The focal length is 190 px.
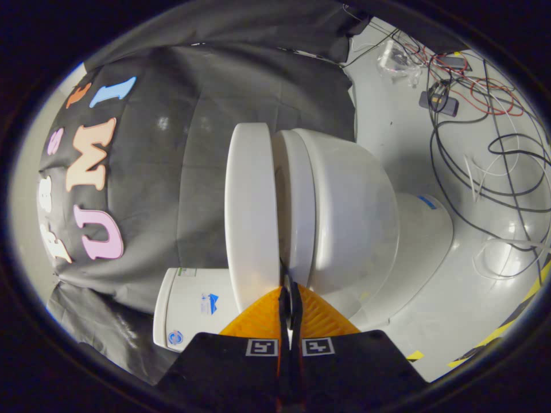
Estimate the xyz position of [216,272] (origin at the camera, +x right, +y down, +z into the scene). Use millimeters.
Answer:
(-177, 221, 505)

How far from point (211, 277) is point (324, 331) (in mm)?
489

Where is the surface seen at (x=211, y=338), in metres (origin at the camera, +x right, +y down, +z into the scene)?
(-0.032, 0.068, 0.062)

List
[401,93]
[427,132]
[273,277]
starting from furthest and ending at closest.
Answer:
[401,93] → [427,132] → [273,277]

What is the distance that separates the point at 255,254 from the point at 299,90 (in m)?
0.785

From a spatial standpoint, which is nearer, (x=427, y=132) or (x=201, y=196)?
(x=427, y=132)

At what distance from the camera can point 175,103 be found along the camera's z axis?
0.579 m

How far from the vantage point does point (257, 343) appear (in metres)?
0.061

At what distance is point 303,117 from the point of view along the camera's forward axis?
66.4cm

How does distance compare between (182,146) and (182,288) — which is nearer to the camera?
(182,288)

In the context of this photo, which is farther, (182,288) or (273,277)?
(182,288)

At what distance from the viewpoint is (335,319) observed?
8.3 cm

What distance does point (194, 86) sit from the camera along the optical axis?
0.582m

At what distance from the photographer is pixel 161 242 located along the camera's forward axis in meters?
0.663

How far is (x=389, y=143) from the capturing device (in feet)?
1.589

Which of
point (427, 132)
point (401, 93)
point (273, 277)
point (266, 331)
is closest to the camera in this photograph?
point (266, 331)

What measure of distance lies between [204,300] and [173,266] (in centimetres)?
37.8

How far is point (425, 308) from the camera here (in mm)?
260

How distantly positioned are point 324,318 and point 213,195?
655mm

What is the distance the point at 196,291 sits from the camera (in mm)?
430

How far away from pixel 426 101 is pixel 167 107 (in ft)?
2.934

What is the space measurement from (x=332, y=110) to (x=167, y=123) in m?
0.672

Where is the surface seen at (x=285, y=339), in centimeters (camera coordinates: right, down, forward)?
(0.3, 7.3, 6.9)
